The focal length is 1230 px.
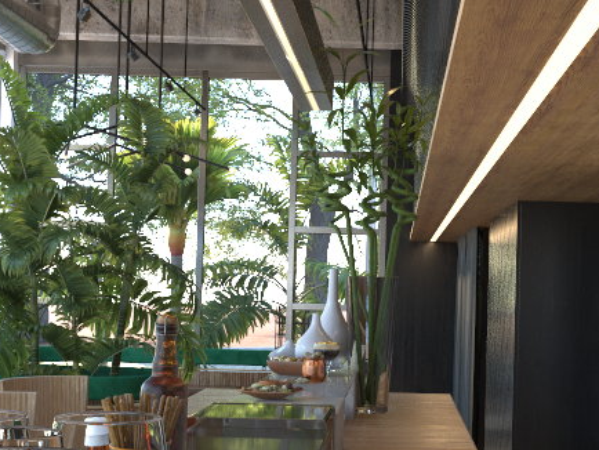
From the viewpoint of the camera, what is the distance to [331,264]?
1308 cm

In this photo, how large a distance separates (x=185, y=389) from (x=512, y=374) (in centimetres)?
488

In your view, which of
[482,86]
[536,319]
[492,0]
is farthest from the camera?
[536,319]

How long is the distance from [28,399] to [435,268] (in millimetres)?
8549

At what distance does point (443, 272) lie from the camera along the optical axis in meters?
12.8

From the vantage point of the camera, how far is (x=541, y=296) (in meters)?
6.62

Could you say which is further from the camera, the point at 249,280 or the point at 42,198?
the point at 249,280

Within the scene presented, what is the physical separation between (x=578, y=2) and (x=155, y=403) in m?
0.98

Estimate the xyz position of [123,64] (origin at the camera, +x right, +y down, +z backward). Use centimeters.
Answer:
(-185, -170, -1327)

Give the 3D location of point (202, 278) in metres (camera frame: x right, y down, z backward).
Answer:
(-1.02, 0.57, -13.16)

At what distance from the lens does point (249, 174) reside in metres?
13.2

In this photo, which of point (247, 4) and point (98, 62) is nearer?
point (247, 4)

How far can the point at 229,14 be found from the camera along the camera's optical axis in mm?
12414

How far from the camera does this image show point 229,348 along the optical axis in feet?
43.1

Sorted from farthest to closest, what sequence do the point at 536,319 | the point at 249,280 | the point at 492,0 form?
the point at 249,280 > the point at 536,319 > the point at 492,0

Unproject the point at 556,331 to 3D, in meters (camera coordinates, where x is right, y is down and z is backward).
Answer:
(1.41, 0.59, -6.60)

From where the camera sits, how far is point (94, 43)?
13308 mm

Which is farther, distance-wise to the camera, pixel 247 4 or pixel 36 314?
pixel 36 314

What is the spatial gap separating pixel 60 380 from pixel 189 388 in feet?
23.6

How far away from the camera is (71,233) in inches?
354

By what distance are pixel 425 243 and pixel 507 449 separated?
19.8ft

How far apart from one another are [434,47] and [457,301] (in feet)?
21.1

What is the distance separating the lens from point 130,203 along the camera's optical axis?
9647mm
